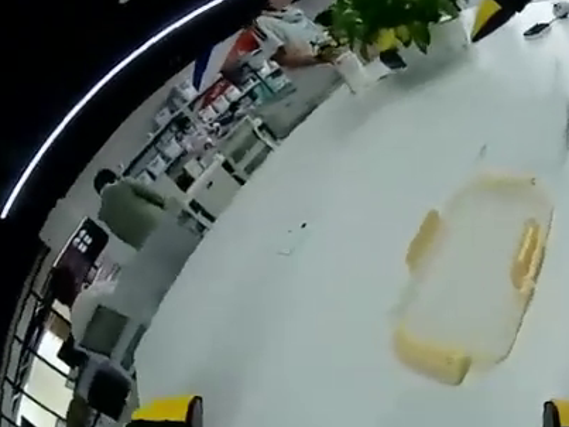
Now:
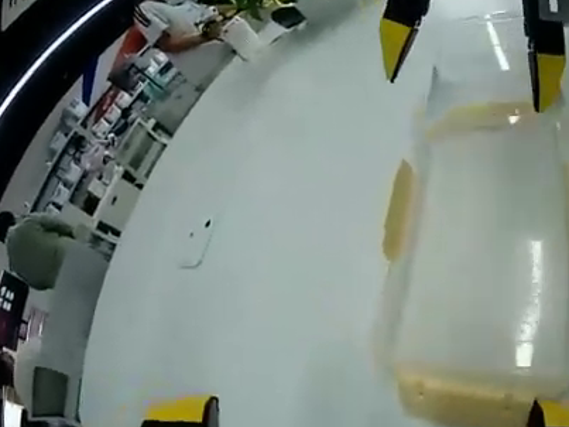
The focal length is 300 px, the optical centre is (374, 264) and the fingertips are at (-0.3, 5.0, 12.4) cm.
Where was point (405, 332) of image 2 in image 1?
[409, 316]
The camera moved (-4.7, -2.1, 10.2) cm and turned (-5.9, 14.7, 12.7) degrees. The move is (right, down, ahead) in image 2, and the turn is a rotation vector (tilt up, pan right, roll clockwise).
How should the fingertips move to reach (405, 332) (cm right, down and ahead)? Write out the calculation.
Match in image 1: (409, 316)
Lens distortion: small
Without the rotation = (409, 316) rotated by (5.9, -14.7, -12.7) degrees = (339, 284)
Shift in x = 339 - 405 = -66 px
Pixels from centre = 339 - 374 = -35 px
Depth = (focal length × move right - pixels from centre × move ahead) / shift = (300 × (-4.7) - (-35) × 10.2) / (-66) = (-1410 - (-357)) / (-66) = -1053 / (-66) = 16.0 cm
Right of the camera = (x - centre x) × depth / focal length = (405 - 374) × 16.0 / 300 = 1.7 cm
Down from the camera = (y - centre y) × depth / focal length = (332 - 264) × 16.0 / 300 = 3.6 cm
From the fingertips = (right, down, depth) - fingertips = (1.7, 3.6, 16.0) - (-0.3, 5.0, 12.4) = (2.0, -1.4, 3.6) cm
Is that point where the fingertips would close? no
